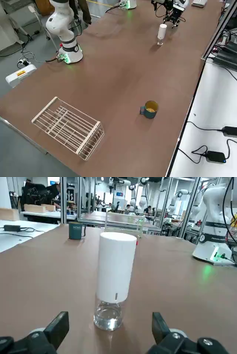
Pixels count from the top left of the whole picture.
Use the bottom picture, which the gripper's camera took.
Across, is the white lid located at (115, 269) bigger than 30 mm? yep
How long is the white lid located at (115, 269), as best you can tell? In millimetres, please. 125 mm
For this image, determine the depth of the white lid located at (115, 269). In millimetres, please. 234 mm
